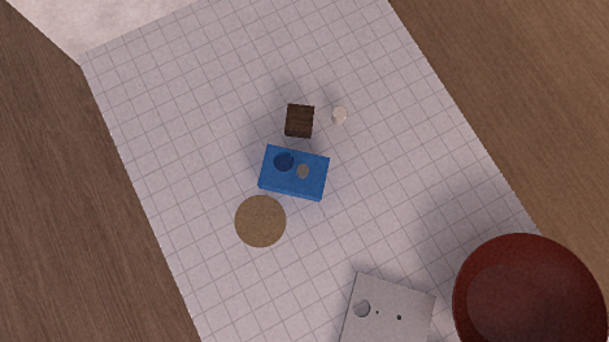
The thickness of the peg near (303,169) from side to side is 2.1 cm.
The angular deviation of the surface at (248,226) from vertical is 90 deg.
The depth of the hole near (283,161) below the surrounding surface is 2.2 cm.
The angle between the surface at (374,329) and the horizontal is 0 deg.
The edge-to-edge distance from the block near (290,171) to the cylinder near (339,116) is 8.2 cm.
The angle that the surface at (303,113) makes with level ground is 0 deg.
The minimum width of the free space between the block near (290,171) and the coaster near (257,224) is 1.0 cm.
